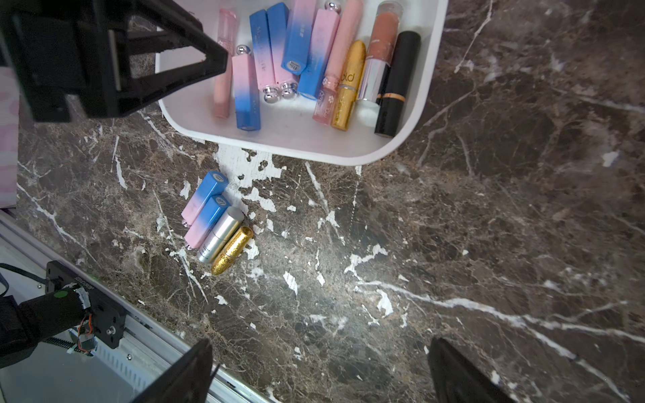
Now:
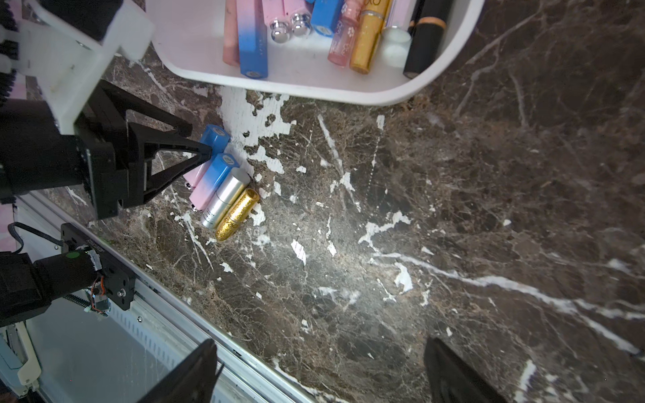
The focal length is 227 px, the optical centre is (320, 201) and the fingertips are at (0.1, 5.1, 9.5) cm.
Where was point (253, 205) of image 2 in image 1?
[247, 240]
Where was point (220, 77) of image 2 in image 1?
[221, 138]
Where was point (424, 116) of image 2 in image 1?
[393, 165]
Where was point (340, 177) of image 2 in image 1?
[326, 215]
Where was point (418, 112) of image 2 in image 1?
[388, 162]
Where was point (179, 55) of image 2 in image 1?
[183, 115]
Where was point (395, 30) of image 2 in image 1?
[366, 101]
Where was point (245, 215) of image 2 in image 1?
[240, 250]
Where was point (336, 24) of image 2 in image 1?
[318, 93]
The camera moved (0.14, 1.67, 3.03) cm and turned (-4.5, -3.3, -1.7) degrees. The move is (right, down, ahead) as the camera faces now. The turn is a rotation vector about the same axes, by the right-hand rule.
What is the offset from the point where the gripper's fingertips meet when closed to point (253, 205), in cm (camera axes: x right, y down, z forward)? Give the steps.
Same point in image 1: (247, 240)
Lens distortion: small, but non-square pixels can throw off triangulation
Depth by eye ≈ 24.7 cm
Right of the camera = (x - centre x) × depth / focal length = (253 - 320) × 24.7 / 227 = -7.3 cm
Down from the camera = (y - centre y) × depth / focal length = (205 - 201) × 24.7 / 227 = 0.4 cm
Offset = (right, down, depth) - fingertips = (-7.3, 0.4, 24.7) - (0.1, 5.1, 9.5) = (-7.4, -4.7, 15.2) cm
Would closing now pinch that exact spot? no
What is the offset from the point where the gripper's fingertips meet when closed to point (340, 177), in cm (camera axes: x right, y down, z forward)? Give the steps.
Same point in image 1: (326, 215)
Lens distortion: small, but non-square pixels can throw off triangulation
Depth by eye ≈ 21.5 cm
Right of the camera = (x - centre x) × depth / focal length = (340 - 320) × 21.5 / 227 = 1.9 cm
Down from the camera = (y - centre y) × depth / focal length = (177 - 201) × 21.5 / 227 = -2.3 cm
Offset = (right, down, depth) - fingertips = (1.9, -2.3, 21.5) - (0.1, 5.1, 9.5) = (1.8, -7.4, 12.0) cm
Would closing now pinch that exact spot? no
